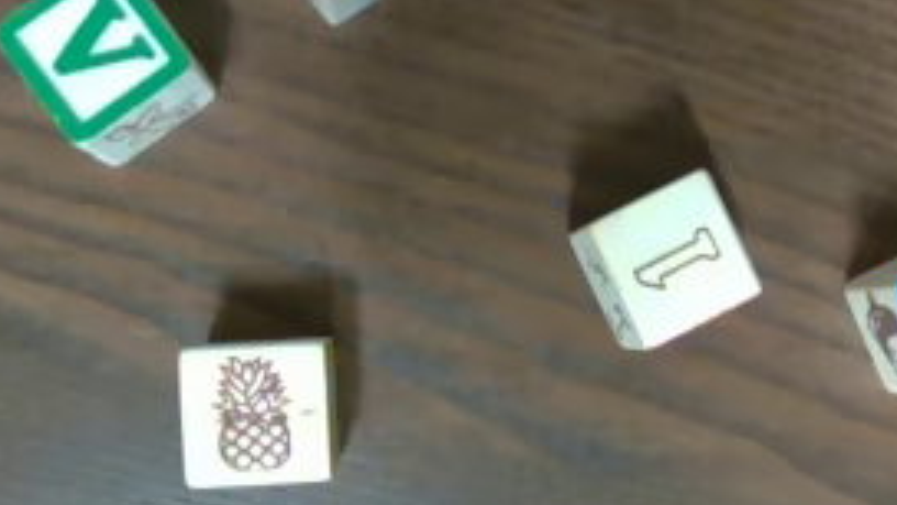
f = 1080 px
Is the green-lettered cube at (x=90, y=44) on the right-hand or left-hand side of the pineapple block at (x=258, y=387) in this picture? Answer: left
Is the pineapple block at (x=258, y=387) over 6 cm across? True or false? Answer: false
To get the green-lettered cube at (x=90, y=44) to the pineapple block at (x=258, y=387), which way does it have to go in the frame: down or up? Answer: down
